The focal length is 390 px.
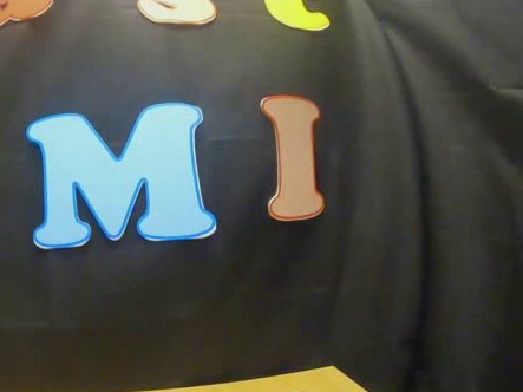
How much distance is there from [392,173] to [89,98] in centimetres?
71.5

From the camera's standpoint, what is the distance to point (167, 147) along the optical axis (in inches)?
31.32

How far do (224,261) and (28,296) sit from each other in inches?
16.59

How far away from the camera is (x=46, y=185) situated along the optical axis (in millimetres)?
688

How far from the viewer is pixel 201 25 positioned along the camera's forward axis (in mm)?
890

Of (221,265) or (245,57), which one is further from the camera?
(245,57)

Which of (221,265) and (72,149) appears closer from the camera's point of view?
(72,149)

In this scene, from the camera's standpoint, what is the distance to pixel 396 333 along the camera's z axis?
2.839 feet

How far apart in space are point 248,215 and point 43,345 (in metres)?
0.54

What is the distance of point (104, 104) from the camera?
0.76m

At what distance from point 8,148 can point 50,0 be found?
0.48m

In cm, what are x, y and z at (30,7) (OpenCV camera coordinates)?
(-47.5, -58.1, 74.0)

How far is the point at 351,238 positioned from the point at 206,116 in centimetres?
45.4

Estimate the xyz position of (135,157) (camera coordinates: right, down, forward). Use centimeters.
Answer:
(-25.1, -9.5, 76.5)

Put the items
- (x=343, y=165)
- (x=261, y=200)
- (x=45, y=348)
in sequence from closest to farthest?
(x=45, y=348), (x=261, y=200), (x=343, y=165)

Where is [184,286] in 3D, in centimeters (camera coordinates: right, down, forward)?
(-15.6, 21.4, 77.0)

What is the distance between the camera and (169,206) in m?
0.78

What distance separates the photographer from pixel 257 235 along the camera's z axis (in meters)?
0.85

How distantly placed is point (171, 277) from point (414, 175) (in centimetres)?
64.6

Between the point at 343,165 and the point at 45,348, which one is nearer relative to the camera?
the point at 45,348

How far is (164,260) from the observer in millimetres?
760

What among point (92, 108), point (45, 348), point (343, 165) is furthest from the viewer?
point (343, 165)

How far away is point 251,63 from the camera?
0.91 meters
